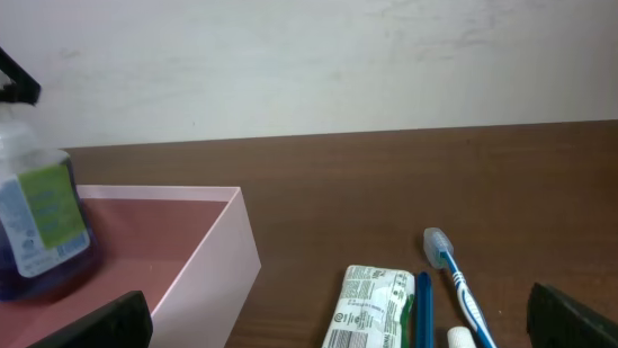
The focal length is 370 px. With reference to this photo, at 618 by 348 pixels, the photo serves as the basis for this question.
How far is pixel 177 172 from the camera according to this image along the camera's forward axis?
0.575 m

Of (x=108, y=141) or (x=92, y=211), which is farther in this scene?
(x=108, y=141)

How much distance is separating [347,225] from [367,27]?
1.014ft

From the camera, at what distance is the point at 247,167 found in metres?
0.564

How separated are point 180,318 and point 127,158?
50.4 centimetres

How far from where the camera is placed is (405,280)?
284mm

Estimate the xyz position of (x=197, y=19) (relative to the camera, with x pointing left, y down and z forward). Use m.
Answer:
(0.172, -0.239, 0.573)

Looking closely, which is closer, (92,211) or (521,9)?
(92,211)

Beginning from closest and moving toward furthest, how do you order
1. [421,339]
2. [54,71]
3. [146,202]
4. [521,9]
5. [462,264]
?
[421,339]
[462,264]
[146,202]
[521,9]
[54,71]

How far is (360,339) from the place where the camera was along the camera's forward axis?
24.1cm

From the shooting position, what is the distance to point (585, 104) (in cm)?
54.0

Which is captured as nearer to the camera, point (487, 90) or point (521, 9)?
point (521, 9)

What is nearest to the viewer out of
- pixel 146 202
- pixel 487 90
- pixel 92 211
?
pixel 146 202

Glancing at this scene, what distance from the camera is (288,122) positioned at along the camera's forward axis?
2.088 feet

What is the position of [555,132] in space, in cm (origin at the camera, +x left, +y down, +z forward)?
(-37.3, -6.3, 53.3)

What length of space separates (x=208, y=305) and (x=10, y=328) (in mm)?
192

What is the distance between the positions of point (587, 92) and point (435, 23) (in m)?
0.258

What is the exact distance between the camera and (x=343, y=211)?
427 millimetres

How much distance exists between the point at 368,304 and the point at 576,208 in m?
0.271

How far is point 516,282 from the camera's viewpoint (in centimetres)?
30.0

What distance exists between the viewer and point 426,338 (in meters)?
0.254

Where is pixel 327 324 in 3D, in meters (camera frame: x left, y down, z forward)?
(-0.015, 0.121, 0.291)

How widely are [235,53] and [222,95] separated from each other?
0.254ft
